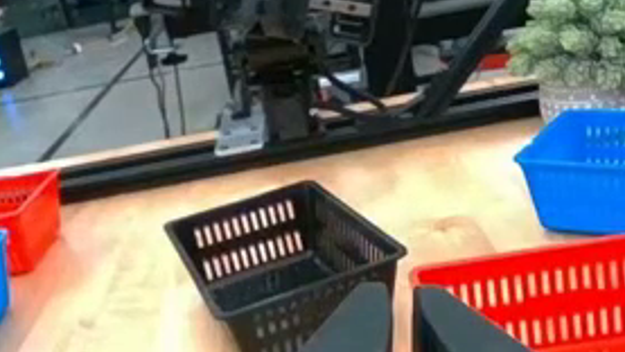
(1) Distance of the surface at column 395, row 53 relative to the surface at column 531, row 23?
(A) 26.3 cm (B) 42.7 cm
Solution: B
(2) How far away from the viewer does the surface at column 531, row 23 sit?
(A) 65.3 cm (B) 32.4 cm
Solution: A
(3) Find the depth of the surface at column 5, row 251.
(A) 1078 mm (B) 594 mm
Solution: B
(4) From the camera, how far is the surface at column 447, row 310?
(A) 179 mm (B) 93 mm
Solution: B
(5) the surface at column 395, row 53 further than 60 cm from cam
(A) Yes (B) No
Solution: A
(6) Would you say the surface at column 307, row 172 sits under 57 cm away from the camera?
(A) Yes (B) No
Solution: B
